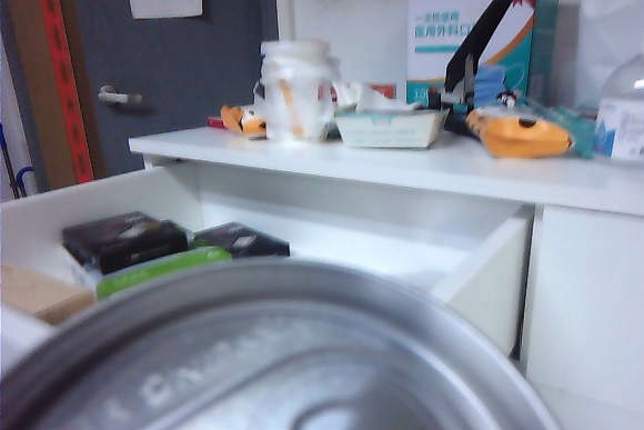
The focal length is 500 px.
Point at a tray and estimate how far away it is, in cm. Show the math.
Position in the image: (389, 126)
Opposite edges: (340, 132), (442, 127)
Span in pixels = √((442 - 340)² + (132 - 127)²) = 102 px
Physical span ≈ 13.1 cm
Depth = focal length × physical span / span in pixels = 500 × 13.1 / 102 = 64.2 cm
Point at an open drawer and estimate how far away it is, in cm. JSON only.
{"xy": [366, 231], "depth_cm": 57.4}
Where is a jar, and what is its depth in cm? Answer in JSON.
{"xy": [295, 87], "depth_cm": 64.2}
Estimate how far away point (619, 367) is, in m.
0.471
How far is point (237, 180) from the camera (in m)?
0.661
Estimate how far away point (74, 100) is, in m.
1.727
